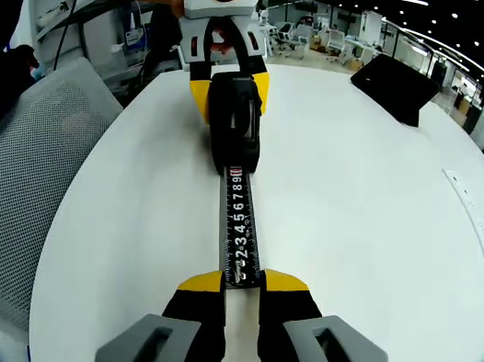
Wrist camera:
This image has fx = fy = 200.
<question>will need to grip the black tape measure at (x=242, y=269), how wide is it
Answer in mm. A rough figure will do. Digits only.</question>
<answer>21</answer>
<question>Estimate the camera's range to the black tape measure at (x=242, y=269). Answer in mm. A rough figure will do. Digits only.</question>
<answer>117</answer>
